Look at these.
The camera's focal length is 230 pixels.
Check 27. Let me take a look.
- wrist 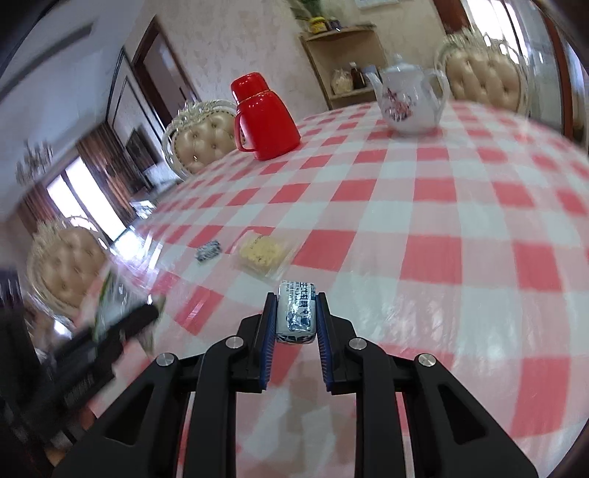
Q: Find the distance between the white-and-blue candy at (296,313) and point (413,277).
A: 11.2 centimeters
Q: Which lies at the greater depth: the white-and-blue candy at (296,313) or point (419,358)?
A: the white-and-blue candy at (296,313)
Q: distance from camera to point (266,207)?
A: 35.2 centimeters
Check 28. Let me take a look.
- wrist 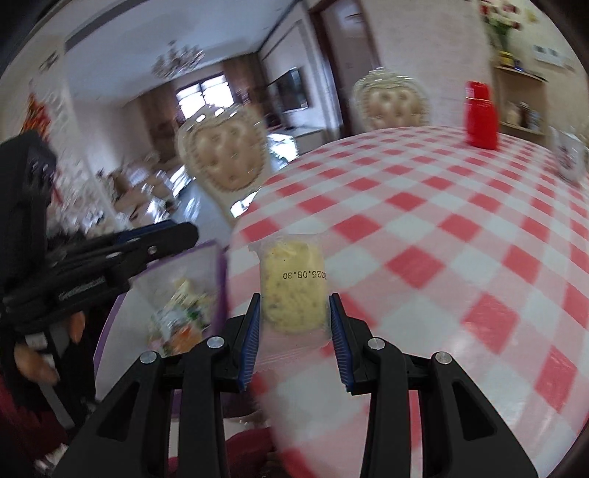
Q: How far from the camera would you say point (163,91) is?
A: 352.1 centimeters
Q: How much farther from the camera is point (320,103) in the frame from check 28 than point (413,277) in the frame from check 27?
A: 251.6 centimeters
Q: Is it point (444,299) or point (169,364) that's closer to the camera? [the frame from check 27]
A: point (169,364)
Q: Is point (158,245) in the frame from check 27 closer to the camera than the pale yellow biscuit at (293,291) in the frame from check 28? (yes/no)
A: no
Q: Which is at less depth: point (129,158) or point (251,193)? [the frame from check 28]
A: point (251,193)
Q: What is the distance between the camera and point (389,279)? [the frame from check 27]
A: 17.5 centimeters
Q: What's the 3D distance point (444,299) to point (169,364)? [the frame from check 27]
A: 17.3 centimeters
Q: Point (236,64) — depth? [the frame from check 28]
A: 386.0 centimeters
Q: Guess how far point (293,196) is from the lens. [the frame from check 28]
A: 45.7 centimeters
